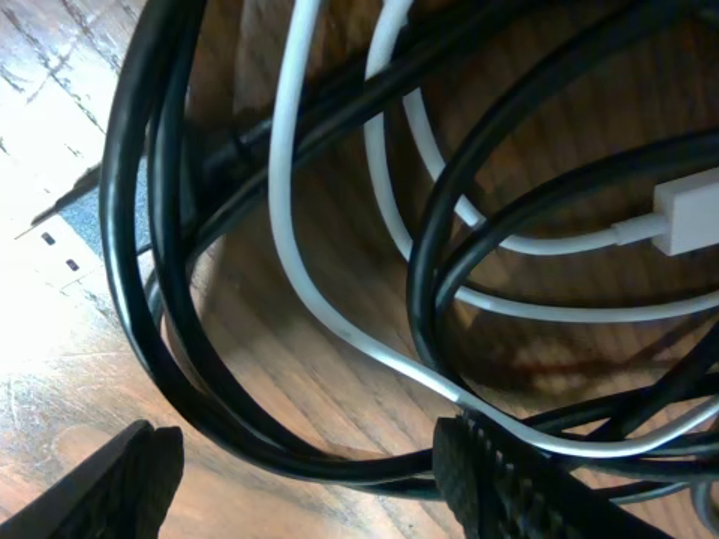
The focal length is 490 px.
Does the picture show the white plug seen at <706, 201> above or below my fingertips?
Above.
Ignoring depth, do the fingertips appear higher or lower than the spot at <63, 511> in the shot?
Higher.
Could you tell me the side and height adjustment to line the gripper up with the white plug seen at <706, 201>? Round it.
Right 3 inches, up 2 inches.
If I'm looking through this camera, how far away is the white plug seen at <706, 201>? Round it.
3 inches.
